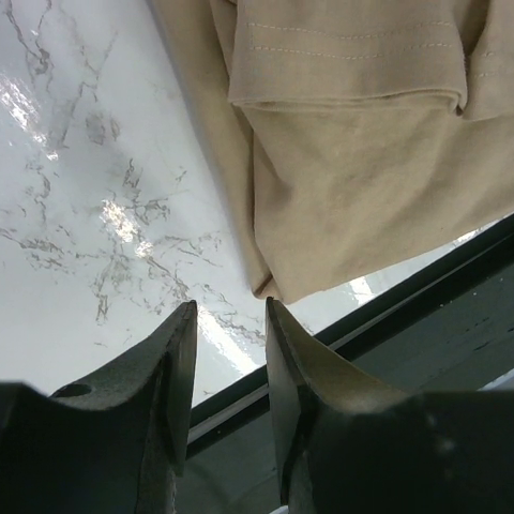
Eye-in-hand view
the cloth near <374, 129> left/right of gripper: right
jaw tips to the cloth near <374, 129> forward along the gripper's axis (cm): 8
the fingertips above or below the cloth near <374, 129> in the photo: below
